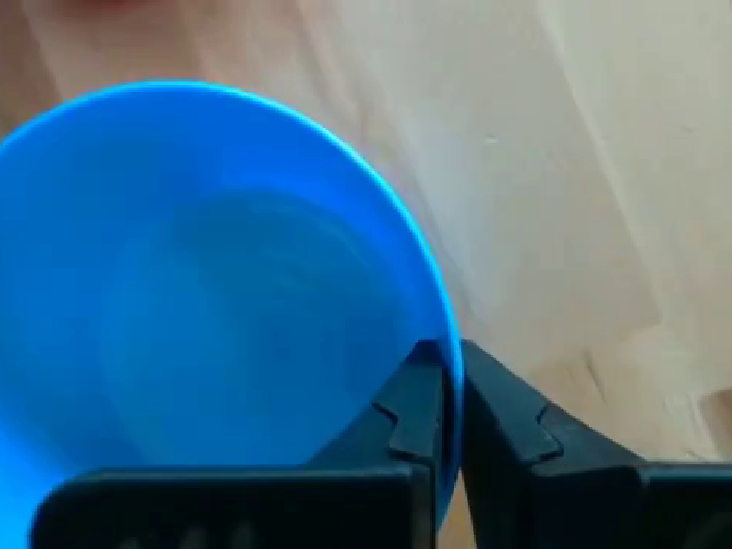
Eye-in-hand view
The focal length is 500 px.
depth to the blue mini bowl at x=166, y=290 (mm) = 140
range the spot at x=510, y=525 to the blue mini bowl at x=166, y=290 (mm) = 109
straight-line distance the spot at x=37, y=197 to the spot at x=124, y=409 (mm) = 60
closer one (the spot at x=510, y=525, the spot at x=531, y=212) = spot at x=510, y=525
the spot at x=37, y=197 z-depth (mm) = 115
